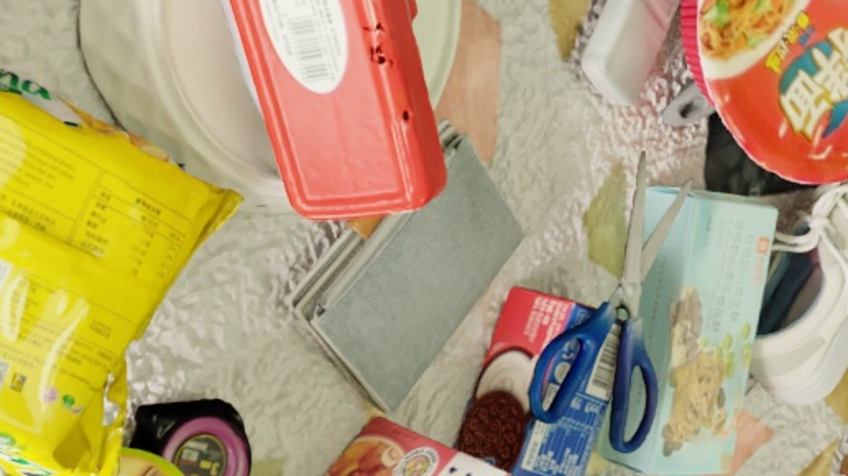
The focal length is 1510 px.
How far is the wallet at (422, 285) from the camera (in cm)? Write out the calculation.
Edges: (495, 183), (332, 358)
Real size ≈ 12.6 cm
Size in the image = sqrt((495 - 332)^2 + (358 - 183)^2) = 239 px
Distance from the camera = focal length * real size / size in the image = 1510 * 12.6 / 239 = 79.6 cm
